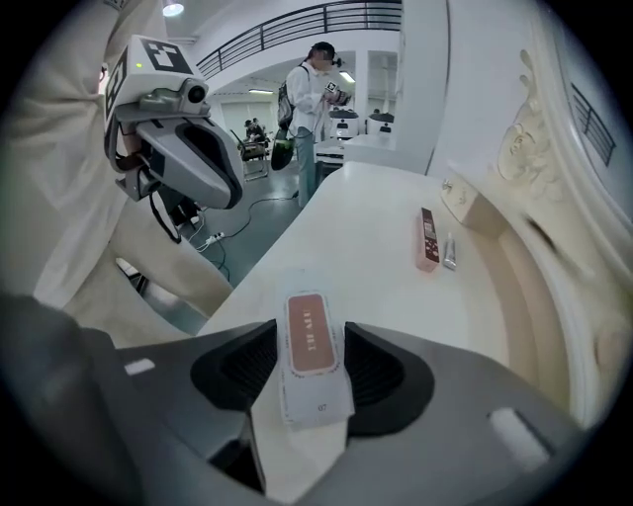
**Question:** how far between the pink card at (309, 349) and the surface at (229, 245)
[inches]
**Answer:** about 57.9 inches

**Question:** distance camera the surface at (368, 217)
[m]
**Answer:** about 0.234 meters

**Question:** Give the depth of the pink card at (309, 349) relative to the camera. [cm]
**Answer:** about 9.6 centimeters

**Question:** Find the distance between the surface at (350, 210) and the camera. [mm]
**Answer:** about 251 millimeters

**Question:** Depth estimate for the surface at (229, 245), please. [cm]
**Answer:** about 132.2 centimeters

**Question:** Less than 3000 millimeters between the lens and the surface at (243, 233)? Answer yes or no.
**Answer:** yes

